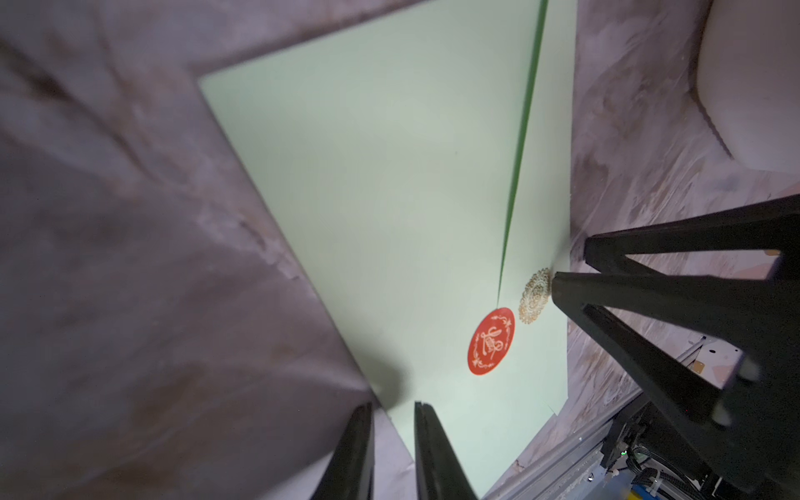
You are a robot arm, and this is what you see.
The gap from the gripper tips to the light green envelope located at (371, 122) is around 8.6cm.
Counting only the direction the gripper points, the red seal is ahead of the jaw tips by 3.3cm.
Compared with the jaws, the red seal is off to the right.
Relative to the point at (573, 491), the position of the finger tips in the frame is higher.
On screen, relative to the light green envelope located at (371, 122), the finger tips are lower.
